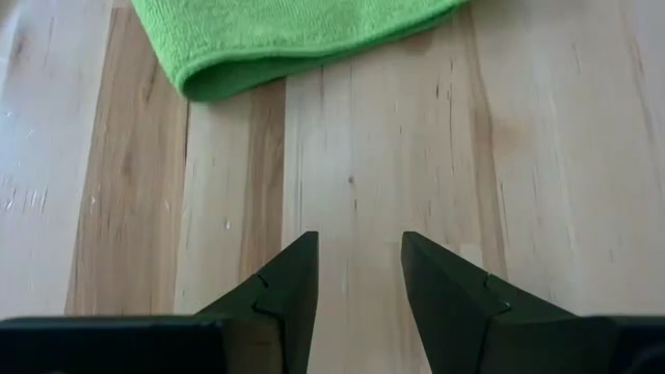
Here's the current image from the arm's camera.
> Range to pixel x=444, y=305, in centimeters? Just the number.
7.6
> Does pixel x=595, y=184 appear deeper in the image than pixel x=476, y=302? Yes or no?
yes
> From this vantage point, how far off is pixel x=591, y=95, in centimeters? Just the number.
16.7
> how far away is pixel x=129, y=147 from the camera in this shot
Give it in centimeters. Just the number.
15.2
